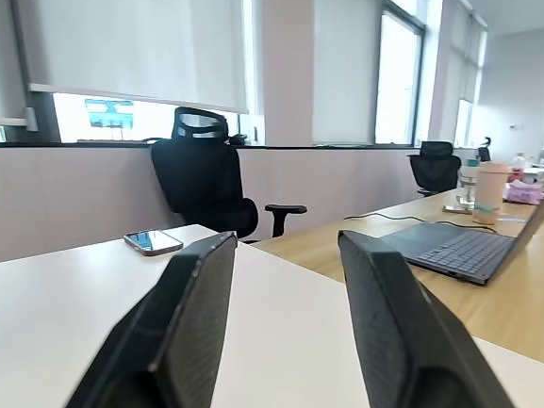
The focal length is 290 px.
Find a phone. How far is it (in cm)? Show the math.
Pixel: (152, 241)
Edges: (126, 243), (183, 243)
Span in the image = 183 - 126 = 57 px
Physical span ≈ 13.0 cm
Depth = focal length · physical span / span in the image = 290 · 13.0 / 57 = 66.1 cm
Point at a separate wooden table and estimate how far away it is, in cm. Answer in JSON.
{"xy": [540, 306], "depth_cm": 40.4}
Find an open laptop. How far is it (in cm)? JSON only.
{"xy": [446, 247], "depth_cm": 62.7}
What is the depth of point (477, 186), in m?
0.883
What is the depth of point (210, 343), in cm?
7.4
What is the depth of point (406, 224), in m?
0.847
